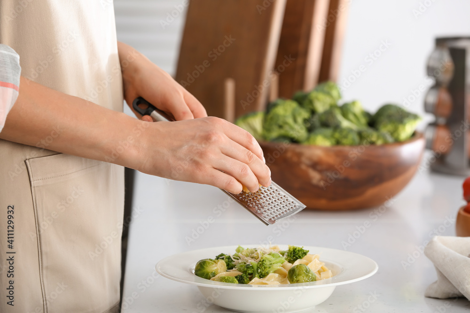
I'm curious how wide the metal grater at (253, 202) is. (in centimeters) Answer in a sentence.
The width across the metal grater at (253, 202) works out to 5.6 centimeters.
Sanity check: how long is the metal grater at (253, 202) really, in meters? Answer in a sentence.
The object referred to as the metal grater at (253, 202) is roughly 0.244 meters long.
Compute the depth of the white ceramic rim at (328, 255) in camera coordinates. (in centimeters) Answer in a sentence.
Seen from the camera, the white ceramic rim at (328, 255) lies at a depth of 90.6 centimeters.
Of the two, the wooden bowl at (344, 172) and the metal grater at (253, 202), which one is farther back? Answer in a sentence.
Of the wooden bowl at (344, 172) and the metal grater at (253, 202), the one with the larger depth is the wooden bowl.
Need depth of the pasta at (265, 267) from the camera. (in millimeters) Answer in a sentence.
Measured from the camera, the pasta at (265, 267) is 841 millimeters away.
